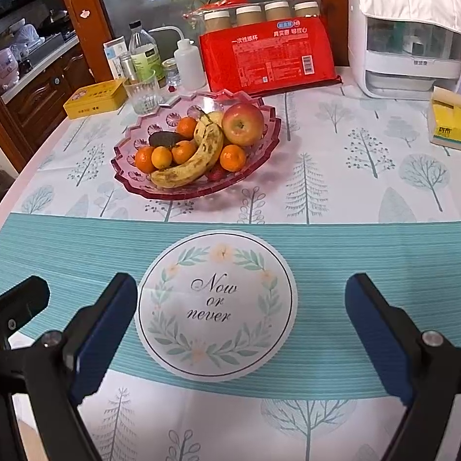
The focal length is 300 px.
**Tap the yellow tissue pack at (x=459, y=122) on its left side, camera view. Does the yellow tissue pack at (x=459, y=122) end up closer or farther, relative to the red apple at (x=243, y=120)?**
farther

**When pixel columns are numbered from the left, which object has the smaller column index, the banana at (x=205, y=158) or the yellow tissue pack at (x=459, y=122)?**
the banana

